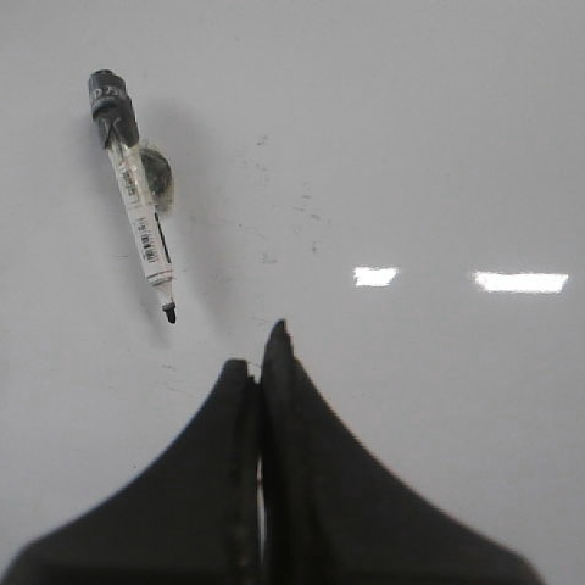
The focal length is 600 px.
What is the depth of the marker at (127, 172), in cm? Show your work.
Physical size ≈ 12.9 cm
Edges: (102, 71), (160, 305)
Size in pixels = √((160 - 102)² + (305 - 71)²) = 241 px
Distance from the camera = focal length · physical size / size in pixels = 600 · 12.9 / 241 = 32.1 cm
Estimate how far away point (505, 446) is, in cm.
31.1
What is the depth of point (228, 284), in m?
0.33
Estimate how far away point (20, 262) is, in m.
0.34
